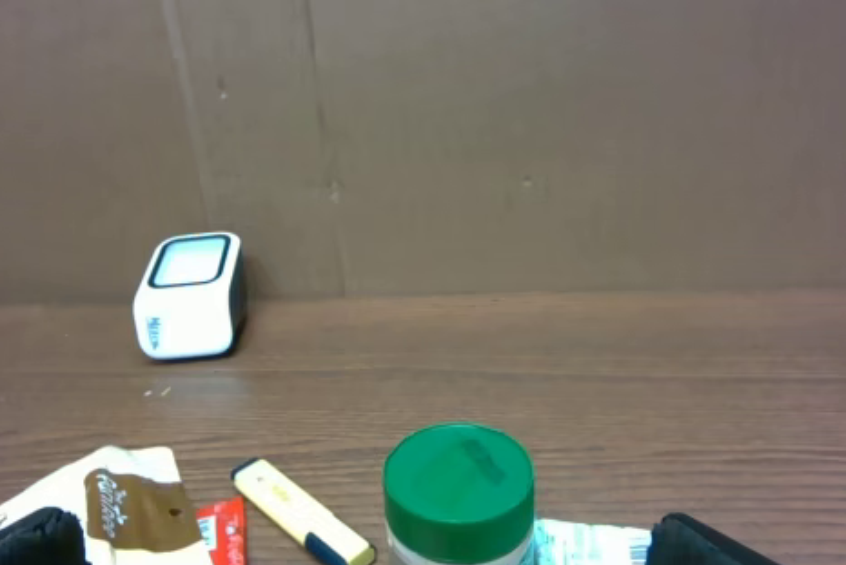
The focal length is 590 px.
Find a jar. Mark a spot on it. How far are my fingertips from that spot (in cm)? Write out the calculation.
Where the fingertips would meet: at (367, 541), depth ≈ 9.5 cm
Jar: at (460, 471), depth ≈ 25.2 cm
Forward = object depth − fingertip depth = 25.2 − 9.5 = 15.7 cm
Right of the fingertips ≈ 3.9 cm
Down from the fingertips ≈ 2.8 cm
Total distance = √(forward² + right² + down²) = √(15.7² + 3.9² + 2.8²) = 16.4 cm
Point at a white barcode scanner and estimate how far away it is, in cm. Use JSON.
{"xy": [189, 297], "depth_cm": 53.2}
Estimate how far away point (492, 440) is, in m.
0.27
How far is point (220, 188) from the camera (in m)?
0.63
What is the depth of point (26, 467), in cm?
42.9
